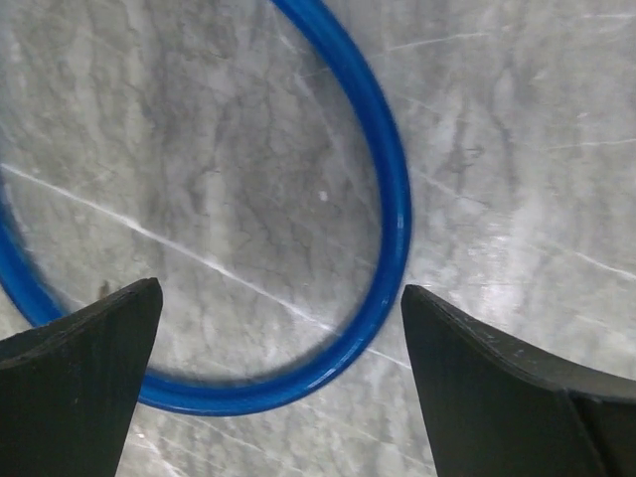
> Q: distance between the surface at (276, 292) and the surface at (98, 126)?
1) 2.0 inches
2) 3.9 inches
2
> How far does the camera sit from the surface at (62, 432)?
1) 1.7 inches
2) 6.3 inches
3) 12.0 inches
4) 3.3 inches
4
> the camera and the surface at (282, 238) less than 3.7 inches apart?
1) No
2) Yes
1
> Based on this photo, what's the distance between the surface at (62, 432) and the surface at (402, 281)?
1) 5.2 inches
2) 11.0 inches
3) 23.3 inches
1
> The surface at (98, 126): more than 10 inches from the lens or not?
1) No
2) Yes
1
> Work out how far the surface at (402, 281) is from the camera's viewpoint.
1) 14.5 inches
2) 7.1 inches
2
